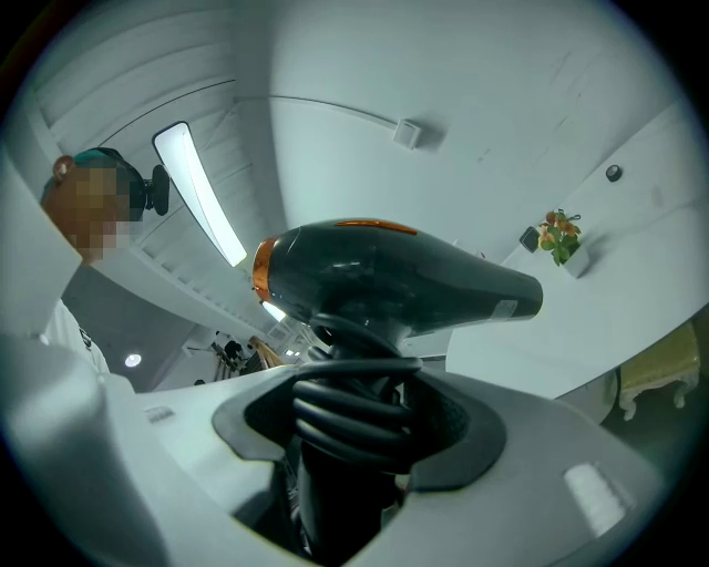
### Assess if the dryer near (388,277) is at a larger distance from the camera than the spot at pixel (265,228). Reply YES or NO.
NO

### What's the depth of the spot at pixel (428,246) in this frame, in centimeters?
Maybe 9.5cm.

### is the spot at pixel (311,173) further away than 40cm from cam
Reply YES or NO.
YES

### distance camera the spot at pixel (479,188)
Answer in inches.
Maybe 19.1in.

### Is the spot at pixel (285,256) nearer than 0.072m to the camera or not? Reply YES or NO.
NO

